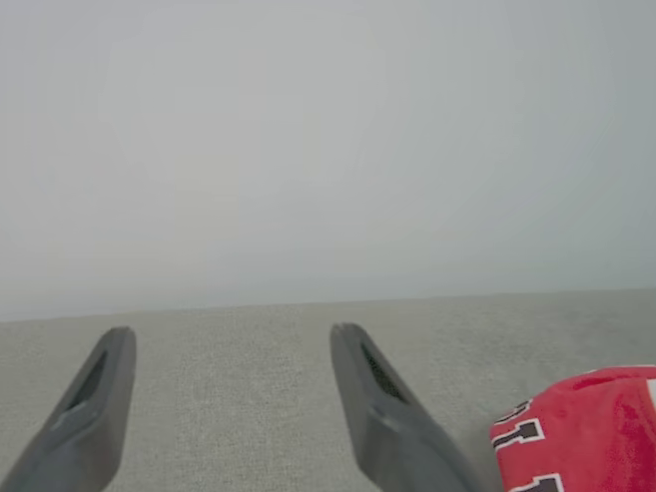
[request] Let me check the distance from the spot at pixel (83, 161) to the spot at pixel (366, 390). (Unit: millimeters)
[reply] Around 519 mm
[request] the depth at the spot at pixel (576, 336) (millimeters)?
[reply] Around 444 mm
[request] For this image, is the camera closer to the spot at pixel (366, 390) or not, when compared with the spot at pixel (53, 114)? (yes/no)
[reply] Yes
[request] Camera distance of the spot at pixel (188, 344) (millimeters)?
[reply] Around 402 mm
[request] How far is the spot at pixel (65, 62) from where the picture was taken (millimeters)?
[reply] Around 461 mm
[request] What is the true 3D distance from the spot at pixel (231, 16) to the spot at pixel (188, 344) (millimeters)?
[reply] Around 333 mm
[request] Check: the spot at pixel (83, 161) nearer than 200 mm to camera? (yes/no)
[reply] No
[request] Estimate the distance from the camera to the spot at pixel (231, 16). (Unit: millimeters)
[reply] Around 494 mm
